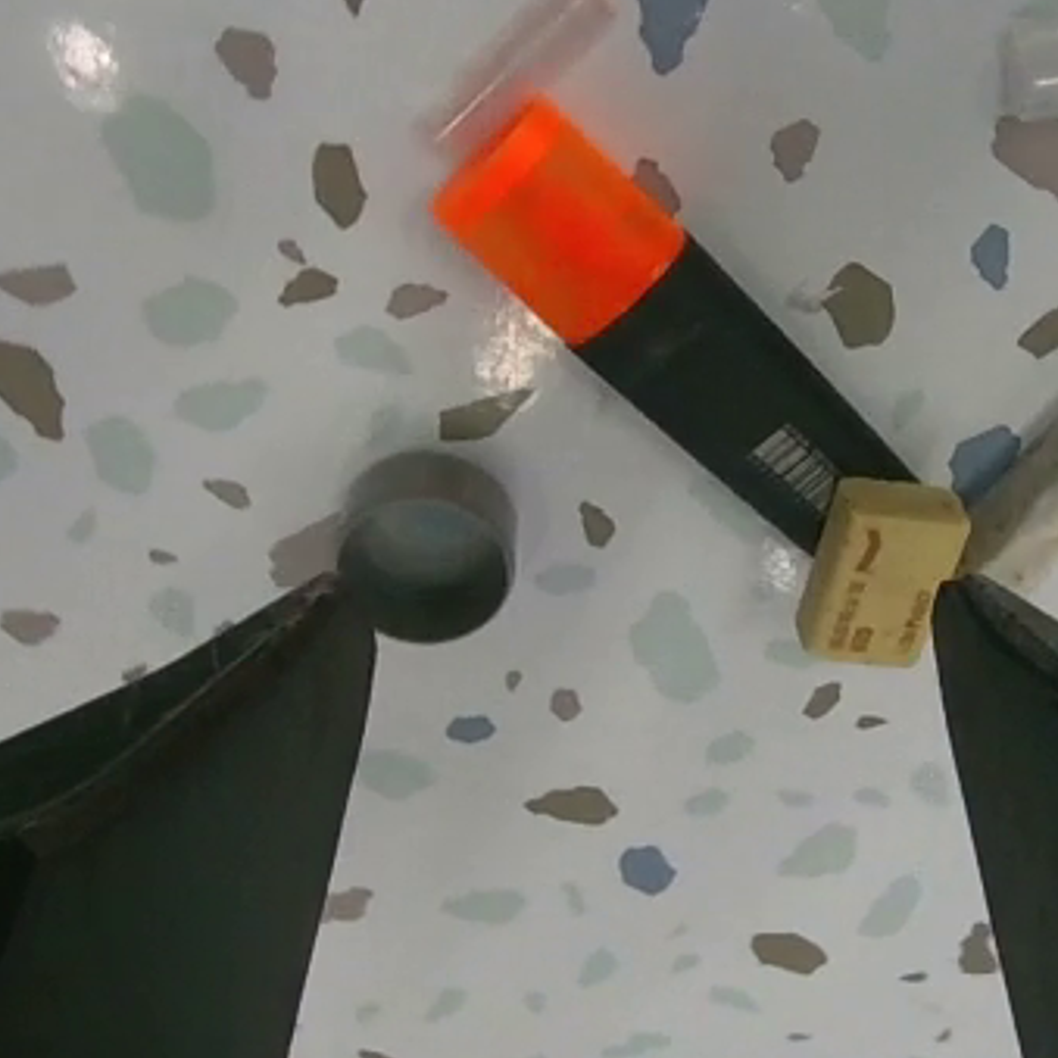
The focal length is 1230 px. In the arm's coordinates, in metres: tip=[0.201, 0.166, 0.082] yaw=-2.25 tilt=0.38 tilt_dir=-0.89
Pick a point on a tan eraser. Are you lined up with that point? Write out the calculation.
Tan eraser: at (878, 569)
Spot straight below the gripper: (618, 382)
Error right in the image ≈ 0.044 m
Error up in the image ≈ -0.032 m
Image right, in the arm's axes = (cos(yaw), sin(yaw)) = (cos(-2.25), sin(-2.25)) = (-0.628, -0.778)
Image up, in the arm's axes = (-sin(yaw), cos(yaw)) = (0.778, -0.628)
Move = error right × image right + error up × image up = 0.044 × (-0.628, -0.778) + (-0.032) × (0.778, -0.628) = (-0.053, -0.014) m
New position = tip + move = (0.201, 0.166) + (-0.053, -0.014) = (0.148, 0.152) m
Length of the move = √((-0.053)² + (-0.014)²) = 0.055 m
Lined up (within 0.02 m)? 0.055 ≥ 0.02, so no
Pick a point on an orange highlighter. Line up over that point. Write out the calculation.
Orange highlighter: at (669, 316)
Spot straight below the gripper: (618, 382)
Error right in the image ≈ 0.008 m
Error up in the image ≈ 0.012 m
Image right, in the arm's axes = (cos(yaw), sin(yaw)) = (cos(-2.25), sin(-2.25)) = (-0.628, -0.778)
Image up, in the arm's axes = (-sin(yaw), cos(yaw)) = (0.778, -0.628)
Move = error right × image right + error up × image up = 0.008 × (-0.628, -0.778) + 0.012 × (0.778, -0.628) = (0.004, -0.014) m
New position = tip + move = (0.201, 0.166) + (0.004, -0.014) = (0.205, 0.152) m
Length of the move = √(0.004² + (-0.014)²) = 0.015 m
Lined up to begin with (within 0.02 m)? 0.015 < 0.02, so yes
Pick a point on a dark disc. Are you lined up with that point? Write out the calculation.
Dark disc: at (426, 547)
Spot straight below the gripper: (618, 382)
Error right in the image ≈ -0.035 m
Error up in the image ≈ -0.035 m
Image right, in the arm's axes = (cos(yaw), sin(yaw)) = (cos(-2.25), sin(-2.25)) = (-0.628, -0.778)
Image up, in the arm's axes = (-sin(yaw), cos(yaw)) = (0.778, -0.628)
Move = error right × image right + error up × image up = -0.035 × (-0.628, -0.778) + (-0.035) × (0.778, -0.628) = (-0.005, 0.049) m
New position = tip + move = (0.201, 0.166) + (-0.005, 0.049) = (0.196, 0.215) m
Length of the move = √((-0.005)² + 0.049²) = 0.049 m
Lined up (within 0.02 m)? 0.049 ≥ 0.02, so no
